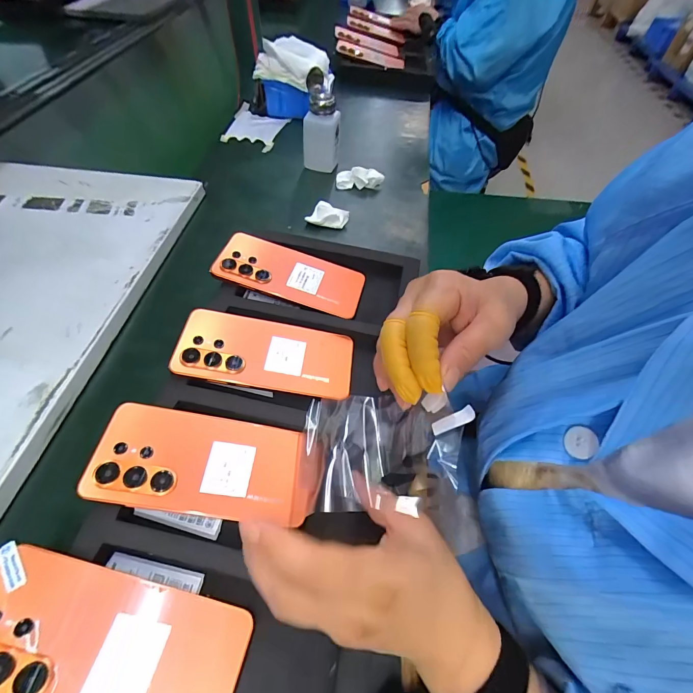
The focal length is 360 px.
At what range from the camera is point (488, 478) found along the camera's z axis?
0.890 feet

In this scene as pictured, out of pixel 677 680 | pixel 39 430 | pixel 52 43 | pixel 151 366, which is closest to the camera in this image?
pixel 677 680

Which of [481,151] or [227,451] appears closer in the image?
[227,451]

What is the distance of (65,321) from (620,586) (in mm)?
491

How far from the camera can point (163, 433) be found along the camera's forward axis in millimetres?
295

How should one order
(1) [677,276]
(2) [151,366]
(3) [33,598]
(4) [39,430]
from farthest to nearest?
(2) [151,366]
(4) [39,430]
(3) [33,598]
(1) [677,276]

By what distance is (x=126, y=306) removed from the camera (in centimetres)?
39.6

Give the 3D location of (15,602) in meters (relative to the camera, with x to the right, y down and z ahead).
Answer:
(-0.207, 0.160, 0.223)

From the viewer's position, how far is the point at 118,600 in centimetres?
23.4

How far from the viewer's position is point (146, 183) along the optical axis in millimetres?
529

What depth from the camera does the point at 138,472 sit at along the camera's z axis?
0.898 feet

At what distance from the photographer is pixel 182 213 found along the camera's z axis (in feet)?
1.614

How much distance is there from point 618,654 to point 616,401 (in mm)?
121

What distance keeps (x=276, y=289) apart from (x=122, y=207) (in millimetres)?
276

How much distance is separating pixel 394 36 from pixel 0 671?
54.00 inches

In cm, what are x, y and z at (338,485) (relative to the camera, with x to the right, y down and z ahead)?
(-0.6, 10.1, 25.7)

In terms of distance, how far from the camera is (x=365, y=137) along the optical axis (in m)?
0.874

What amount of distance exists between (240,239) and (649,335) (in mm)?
396

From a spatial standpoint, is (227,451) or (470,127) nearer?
(227,451)

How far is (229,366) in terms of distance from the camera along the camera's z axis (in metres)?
0.340

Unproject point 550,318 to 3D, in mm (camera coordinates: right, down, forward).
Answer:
(178, -25, 312)

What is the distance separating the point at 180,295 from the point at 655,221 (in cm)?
44.7
